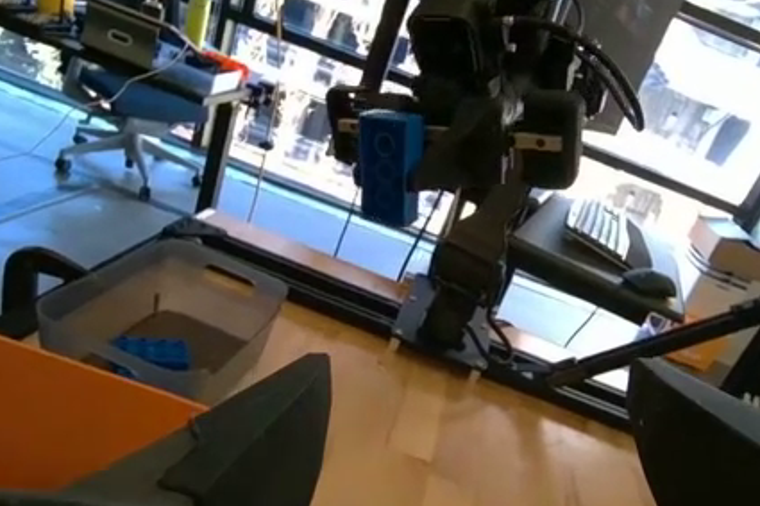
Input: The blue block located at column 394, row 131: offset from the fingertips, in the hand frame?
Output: Left by 3.2 centimetres, up by 2.3 centimetres, forward by 25.4 centimetres
